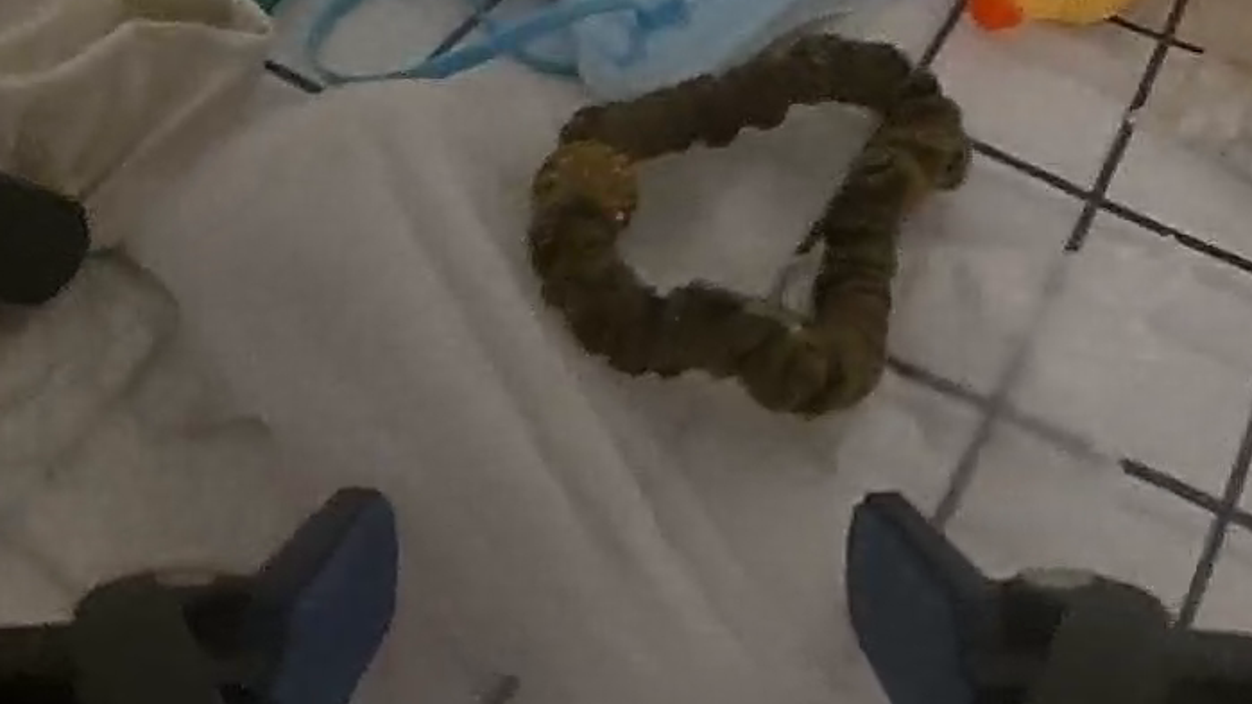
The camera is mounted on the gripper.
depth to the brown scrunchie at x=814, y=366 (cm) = 17.8
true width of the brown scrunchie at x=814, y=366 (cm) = 5.3
